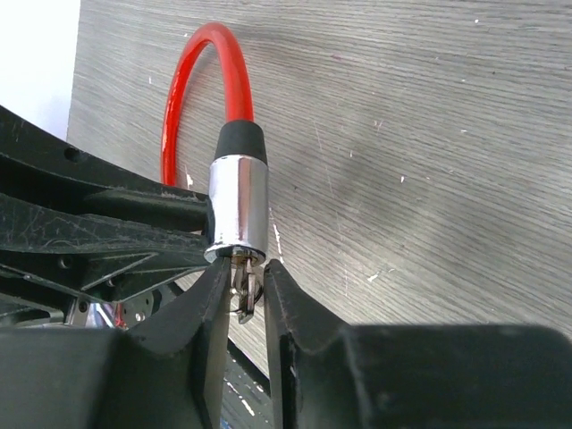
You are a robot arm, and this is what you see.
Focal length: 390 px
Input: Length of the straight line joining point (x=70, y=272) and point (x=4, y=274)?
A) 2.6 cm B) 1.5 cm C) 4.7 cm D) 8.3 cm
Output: A)
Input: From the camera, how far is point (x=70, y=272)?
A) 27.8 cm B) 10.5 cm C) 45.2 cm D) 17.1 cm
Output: D)
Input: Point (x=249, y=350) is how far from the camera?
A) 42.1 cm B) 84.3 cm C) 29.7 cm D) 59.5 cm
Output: C)
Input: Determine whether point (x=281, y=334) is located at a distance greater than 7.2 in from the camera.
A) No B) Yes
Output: A)
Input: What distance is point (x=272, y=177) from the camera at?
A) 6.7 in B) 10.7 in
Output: B)
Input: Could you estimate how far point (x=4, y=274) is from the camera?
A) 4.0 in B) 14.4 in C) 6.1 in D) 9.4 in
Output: C)
